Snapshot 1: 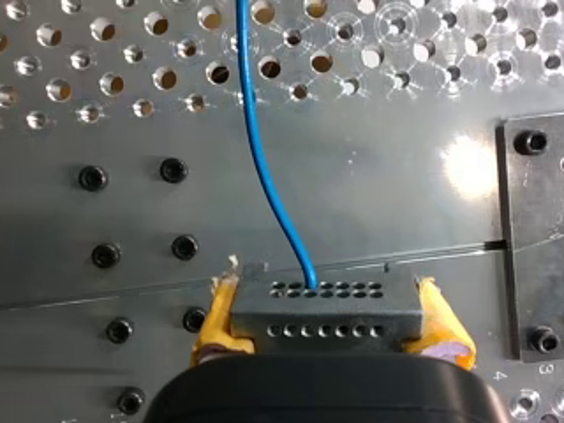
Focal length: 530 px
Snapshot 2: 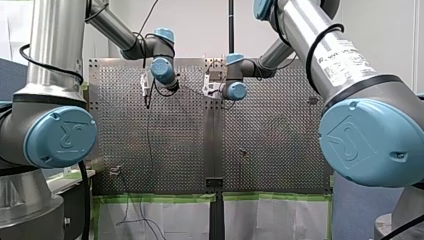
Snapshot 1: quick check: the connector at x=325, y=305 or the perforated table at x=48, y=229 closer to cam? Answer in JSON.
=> {"answer": "connector"}
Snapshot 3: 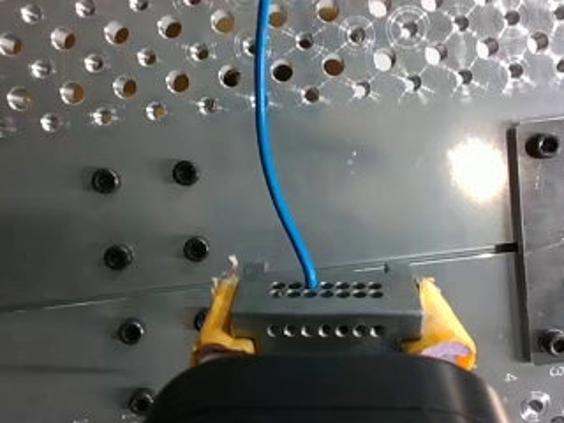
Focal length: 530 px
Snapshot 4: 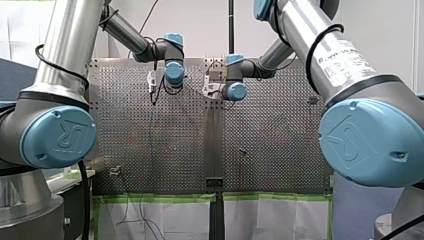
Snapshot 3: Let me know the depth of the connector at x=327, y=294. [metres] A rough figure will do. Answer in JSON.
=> {"answer_m": 0.12}
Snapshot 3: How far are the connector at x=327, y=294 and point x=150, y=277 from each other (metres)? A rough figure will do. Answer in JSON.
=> {"answer_m": 0.12}
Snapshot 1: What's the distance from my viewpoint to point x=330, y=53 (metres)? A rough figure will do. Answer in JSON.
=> {"answer_m": 0.21}
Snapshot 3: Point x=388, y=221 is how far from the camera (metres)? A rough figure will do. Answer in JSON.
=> {"answer_m": 0.21}
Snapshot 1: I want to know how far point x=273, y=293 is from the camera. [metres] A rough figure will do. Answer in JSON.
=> {"answer_m": 0.12}
